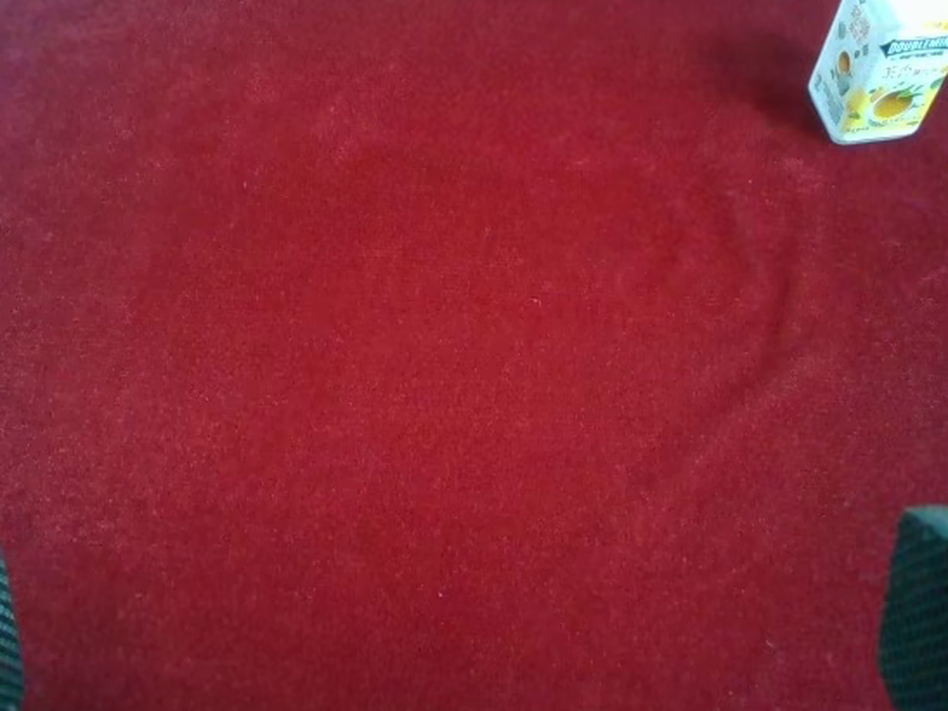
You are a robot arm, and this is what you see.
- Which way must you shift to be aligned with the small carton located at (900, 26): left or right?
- right
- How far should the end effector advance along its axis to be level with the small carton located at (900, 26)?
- 34.9 centimeters
